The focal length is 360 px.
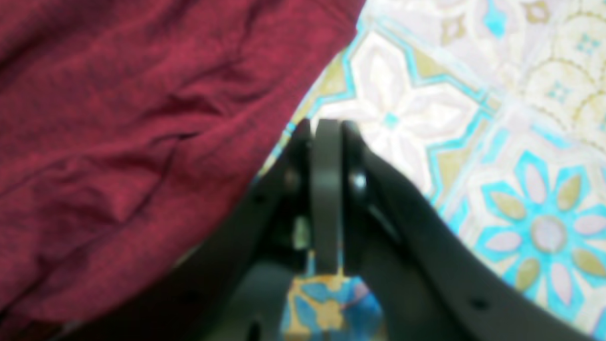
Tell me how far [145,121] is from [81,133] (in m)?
0.030

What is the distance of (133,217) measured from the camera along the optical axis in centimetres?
17.1

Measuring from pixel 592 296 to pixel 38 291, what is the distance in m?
0.242

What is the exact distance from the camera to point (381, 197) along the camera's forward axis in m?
0.084

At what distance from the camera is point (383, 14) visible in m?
0.182

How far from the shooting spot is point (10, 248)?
0.507 feet

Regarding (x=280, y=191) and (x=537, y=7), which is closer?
(x=280, y=191)

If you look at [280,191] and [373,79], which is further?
[373,79]

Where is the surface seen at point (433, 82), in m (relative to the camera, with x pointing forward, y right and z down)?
(0.175, 0.065, -0.044)

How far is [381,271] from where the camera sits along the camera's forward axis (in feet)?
0.287

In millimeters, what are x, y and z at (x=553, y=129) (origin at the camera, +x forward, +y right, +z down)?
(167, 122, -20)

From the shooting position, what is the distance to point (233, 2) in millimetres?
183

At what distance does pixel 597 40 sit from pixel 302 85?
5.95 inches

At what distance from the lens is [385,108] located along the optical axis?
175 millimetres

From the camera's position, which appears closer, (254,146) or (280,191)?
(280,191)

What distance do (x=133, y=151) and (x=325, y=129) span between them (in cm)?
10.7

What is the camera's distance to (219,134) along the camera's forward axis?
17.1cm

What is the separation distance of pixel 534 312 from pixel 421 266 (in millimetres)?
18

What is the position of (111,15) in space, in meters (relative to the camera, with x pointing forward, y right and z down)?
(0.184, -0.093, -0.076)

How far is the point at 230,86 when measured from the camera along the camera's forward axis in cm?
17.3
